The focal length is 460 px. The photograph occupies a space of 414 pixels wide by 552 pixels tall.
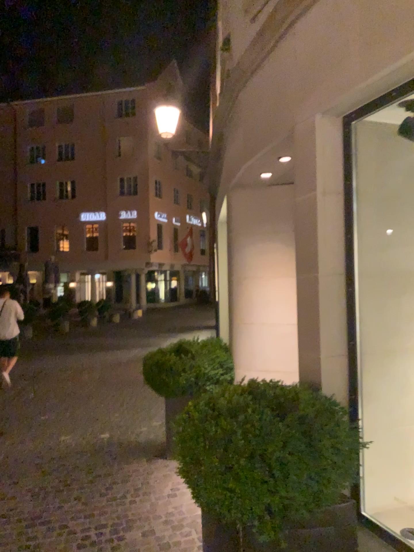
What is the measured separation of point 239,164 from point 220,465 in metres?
2.48

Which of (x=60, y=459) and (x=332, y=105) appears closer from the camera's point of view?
(x=332, y=105)

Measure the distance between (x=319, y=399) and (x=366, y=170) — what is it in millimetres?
1399

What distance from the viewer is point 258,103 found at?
10.8ft

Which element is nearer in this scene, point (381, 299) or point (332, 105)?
point (332, 105)

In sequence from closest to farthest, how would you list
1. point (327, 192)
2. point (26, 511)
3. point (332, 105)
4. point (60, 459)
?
point (332, 105), point (327, 192), point (26, 511), point (60, 459)

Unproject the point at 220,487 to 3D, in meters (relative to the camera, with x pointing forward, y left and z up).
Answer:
(2.06, -0.06, -0.97)

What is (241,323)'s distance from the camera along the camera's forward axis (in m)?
4.59

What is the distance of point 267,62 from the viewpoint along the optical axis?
3.12 m

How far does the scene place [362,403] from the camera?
9.03ft

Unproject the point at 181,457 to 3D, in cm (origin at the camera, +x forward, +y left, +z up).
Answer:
(218, 12, -88)

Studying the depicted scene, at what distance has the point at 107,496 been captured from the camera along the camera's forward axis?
3.76 m

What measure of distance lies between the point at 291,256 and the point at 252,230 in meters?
0.46

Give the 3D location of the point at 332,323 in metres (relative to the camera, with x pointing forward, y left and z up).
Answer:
(2.64, -0.72, -0.30)

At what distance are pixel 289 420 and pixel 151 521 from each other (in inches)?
72.0

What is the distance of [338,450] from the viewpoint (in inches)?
85.2

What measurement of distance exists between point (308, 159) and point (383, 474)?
191 centimetres

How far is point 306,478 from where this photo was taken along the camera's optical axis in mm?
2078

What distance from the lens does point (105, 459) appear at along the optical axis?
179 inches

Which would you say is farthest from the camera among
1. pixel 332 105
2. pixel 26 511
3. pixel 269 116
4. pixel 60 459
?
pixel 60 459

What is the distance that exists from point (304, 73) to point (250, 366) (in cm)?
281

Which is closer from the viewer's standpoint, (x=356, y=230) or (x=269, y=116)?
(x=356, y=230)

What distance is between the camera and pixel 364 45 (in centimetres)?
218
